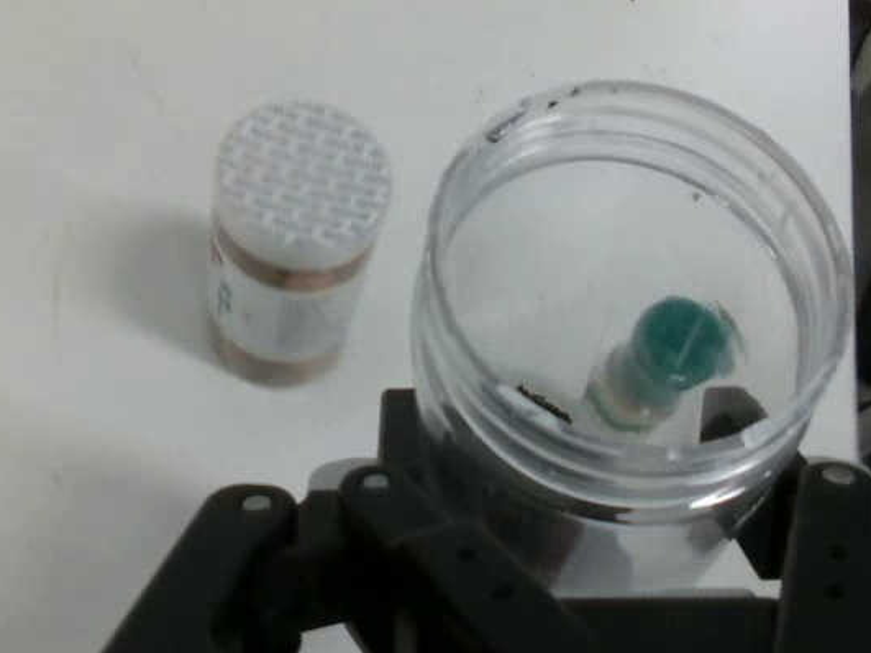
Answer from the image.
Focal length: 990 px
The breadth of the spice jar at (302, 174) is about 6cm.
